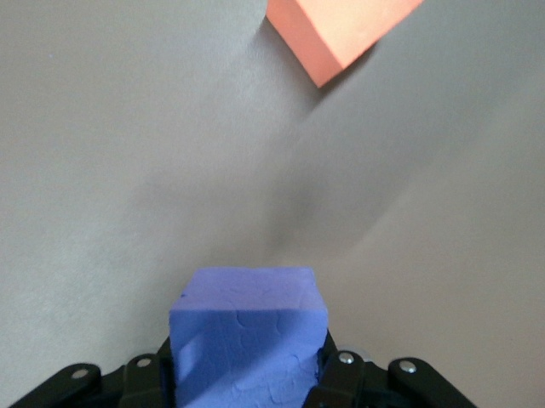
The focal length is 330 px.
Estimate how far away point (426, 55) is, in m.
0.240
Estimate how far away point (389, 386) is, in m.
0.104
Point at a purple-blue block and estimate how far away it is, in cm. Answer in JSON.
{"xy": [249, 327], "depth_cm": 11.8}
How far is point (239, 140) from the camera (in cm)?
24.1
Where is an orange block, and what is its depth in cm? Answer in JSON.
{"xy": [328, 33], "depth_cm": 17.6}
